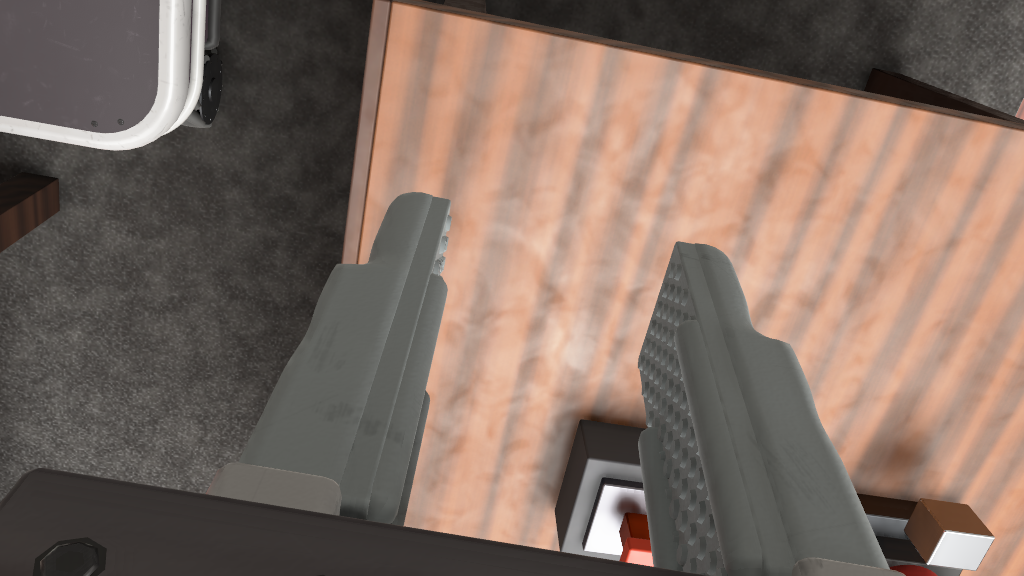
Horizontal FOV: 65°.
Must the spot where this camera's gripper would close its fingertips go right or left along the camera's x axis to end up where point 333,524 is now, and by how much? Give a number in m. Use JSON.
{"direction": "left", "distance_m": 0.022}

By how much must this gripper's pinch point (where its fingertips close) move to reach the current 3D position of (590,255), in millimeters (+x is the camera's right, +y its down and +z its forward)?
(53, -24, 461)

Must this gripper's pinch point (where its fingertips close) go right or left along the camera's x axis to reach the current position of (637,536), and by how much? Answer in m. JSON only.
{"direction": "right", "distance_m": 0.089}

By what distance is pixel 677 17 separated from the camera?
1.276m

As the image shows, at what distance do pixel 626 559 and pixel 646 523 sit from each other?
0.146 feet

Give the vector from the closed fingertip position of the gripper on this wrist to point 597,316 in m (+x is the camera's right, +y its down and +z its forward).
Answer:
(0.061, 0.024, 0.483)

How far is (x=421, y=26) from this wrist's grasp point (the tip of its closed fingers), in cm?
42.9

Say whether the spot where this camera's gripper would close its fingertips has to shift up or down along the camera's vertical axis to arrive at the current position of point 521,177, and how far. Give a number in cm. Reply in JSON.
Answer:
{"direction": "up", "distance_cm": 8.0}

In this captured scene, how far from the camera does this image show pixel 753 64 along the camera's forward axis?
131.1cm

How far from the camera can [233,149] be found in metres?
1.337

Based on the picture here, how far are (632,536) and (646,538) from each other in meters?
0.011

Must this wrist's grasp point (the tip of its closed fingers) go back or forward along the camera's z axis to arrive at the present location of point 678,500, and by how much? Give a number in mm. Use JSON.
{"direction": "back", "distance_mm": 36}

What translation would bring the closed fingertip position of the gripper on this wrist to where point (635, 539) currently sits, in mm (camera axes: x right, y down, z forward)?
(85, 189, 447)

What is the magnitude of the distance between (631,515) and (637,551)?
0.155 ft

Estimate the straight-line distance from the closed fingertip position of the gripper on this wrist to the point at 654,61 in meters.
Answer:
0.440

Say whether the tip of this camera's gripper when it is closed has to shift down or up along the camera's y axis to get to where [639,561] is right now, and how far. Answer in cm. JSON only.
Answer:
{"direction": "down", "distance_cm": 20.4}

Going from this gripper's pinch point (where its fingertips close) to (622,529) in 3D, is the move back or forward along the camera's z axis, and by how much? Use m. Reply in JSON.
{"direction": "forward", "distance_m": 0.485}

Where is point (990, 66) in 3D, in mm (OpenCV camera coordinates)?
(792, -367, 1328)

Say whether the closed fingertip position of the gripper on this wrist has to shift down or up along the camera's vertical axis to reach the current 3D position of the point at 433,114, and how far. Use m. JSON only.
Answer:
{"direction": "up", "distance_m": 0.121}

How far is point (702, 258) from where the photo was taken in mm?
141
